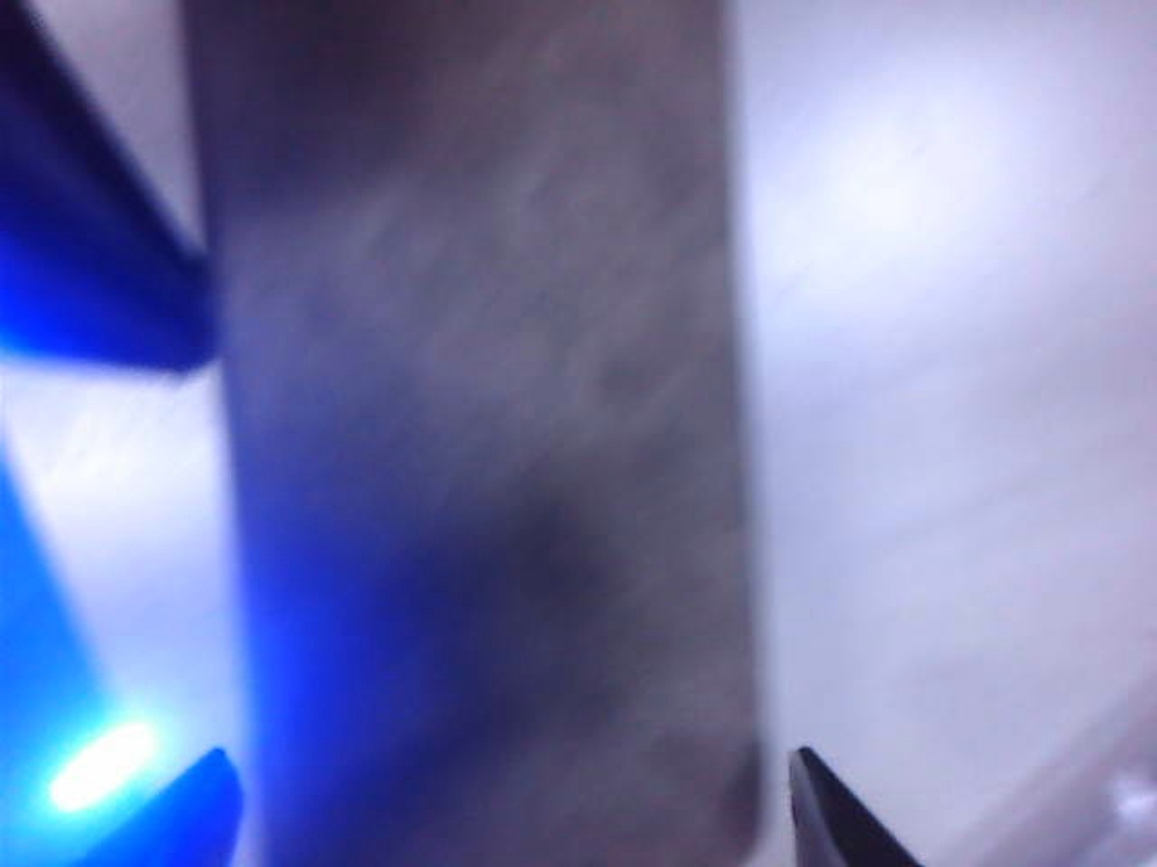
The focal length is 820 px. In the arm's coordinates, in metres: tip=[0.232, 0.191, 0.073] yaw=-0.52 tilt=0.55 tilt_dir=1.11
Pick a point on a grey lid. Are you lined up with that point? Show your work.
Grey lid: at (487, 436)
Spot straight below the gripper: (549, 647)
Offset right in the image ≈ -0.011 m
Offset up in the image ≈ 0.036 m
Image right, in the arm's axes = (cos(yaw), sin(yaw)) = (cos(-0.52), sin(-0.52)) = (0.868, -0.497)
Image up, in the arm's axes = (-sin(yaw), cos(yaw)) = (0.497, 0.868)
Move = offset right × image right + offset up × image up = -0.011 × (0.868, -0.497) + 0.036 × (0.497, 0.868) = (0.008, 0.037) m
Target = tip + move = (0.232, 0.191) + (0.008, 0.037) = (0.240, 0.228) m
Length of the move = √(0.008² + 0.037²) = 0.038 m
Lined up (within 0.02 m)? 0.038 ≥ 0.02, so no
